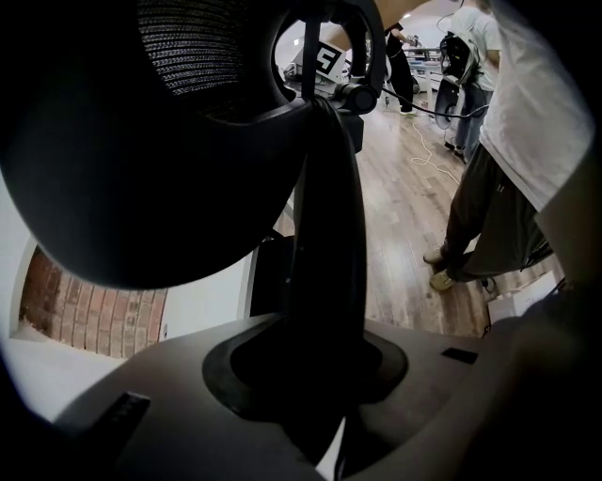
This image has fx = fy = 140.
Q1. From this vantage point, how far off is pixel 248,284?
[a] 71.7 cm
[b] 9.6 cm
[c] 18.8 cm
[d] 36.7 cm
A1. [d]

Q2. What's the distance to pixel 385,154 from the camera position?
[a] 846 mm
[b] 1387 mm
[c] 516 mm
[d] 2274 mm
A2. [b]

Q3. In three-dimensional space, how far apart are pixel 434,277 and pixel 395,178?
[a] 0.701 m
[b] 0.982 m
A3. [b]

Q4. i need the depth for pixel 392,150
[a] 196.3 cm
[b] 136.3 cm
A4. [b]

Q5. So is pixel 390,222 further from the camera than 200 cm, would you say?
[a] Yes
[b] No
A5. [b]

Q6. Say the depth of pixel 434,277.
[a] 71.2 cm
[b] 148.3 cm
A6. [a]

